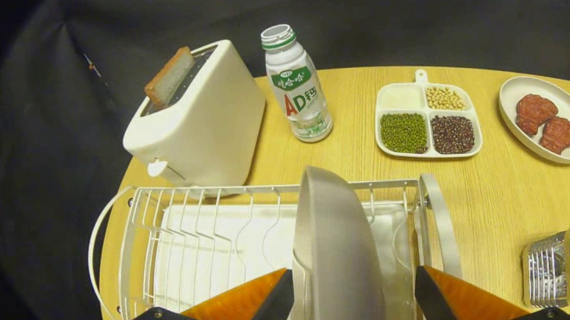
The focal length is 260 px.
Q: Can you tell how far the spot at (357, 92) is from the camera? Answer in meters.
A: 0.427m
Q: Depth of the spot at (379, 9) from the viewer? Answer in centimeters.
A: 39.8cm
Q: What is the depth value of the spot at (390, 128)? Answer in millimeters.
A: 341mm
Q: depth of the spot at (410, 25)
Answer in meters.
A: 0.410m
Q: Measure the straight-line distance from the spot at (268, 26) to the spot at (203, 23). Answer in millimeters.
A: 154mm
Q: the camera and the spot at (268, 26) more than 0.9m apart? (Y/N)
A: N
